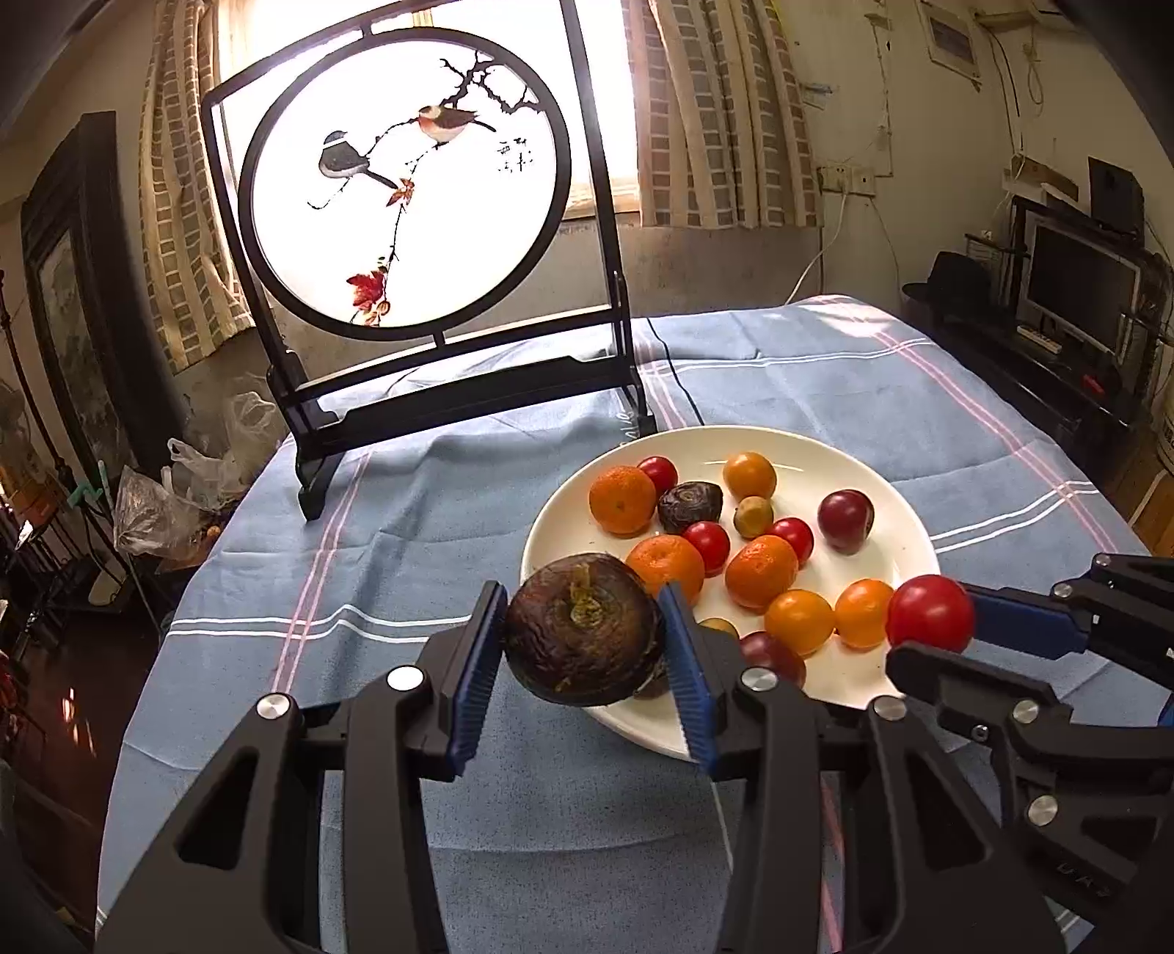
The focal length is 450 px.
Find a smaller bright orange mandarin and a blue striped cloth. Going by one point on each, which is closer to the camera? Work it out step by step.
Smaller bright orange mandarin: at (621, 498), depth ~ 28.6 cm
Blue striped cloth: at (572, 839), depth ~ 16.1 cm
Compare the depths: 16.1 < 28.6
Closer to the camera: blue striped cloth
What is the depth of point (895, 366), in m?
0.439
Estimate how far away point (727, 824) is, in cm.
15.5
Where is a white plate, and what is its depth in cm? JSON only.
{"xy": [899, 551], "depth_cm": 23.6}
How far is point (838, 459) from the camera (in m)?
0.296
